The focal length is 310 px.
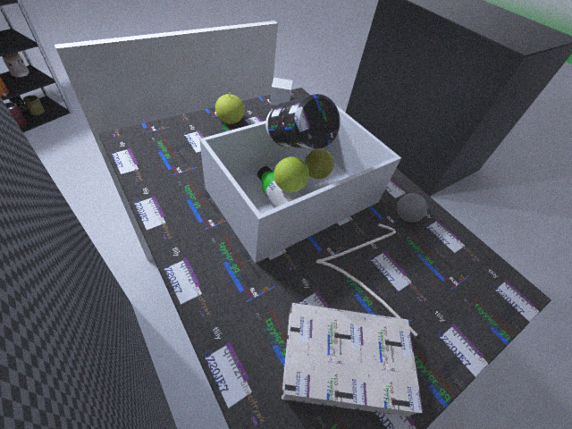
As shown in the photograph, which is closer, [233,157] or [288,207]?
[288,207]

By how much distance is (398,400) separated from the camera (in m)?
0.39

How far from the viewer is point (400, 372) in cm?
40.7

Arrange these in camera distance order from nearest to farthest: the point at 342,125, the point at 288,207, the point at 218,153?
the point at 288,207, the point at 218,153, the point at 342,125

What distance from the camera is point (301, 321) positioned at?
17.12 inches

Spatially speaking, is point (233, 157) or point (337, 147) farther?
point (337, 147)

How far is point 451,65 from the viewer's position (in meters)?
1.47

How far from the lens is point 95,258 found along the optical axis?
2.722 ft

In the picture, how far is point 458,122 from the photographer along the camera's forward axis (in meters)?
1.53

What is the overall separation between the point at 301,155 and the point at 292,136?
0.23 m

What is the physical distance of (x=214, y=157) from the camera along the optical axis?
0.50 m

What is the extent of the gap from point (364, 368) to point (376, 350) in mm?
31

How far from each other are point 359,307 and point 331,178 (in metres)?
0.29

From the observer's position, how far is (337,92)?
252.5 centimetres

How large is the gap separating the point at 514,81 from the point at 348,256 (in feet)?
4.40

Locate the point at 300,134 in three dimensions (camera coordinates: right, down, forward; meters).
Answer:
(0.022, -0.121, 0.468)

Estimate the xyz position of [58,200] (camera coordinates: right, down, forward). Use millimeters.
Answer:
(-498, -30, 677)

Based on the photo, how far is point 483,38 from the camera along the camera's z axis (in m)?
1.32

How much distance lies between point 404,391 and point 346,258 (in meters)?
0.22

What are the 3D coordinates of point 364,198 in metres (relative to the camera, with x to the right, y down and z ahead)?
(0.151, -0.030, 0.597)

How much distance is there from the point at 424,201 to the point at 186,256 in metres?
0.45

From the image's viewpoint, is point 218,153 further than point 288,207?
Yes

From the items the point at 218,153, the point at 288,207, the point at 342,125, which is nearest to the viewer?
the point at 288,207
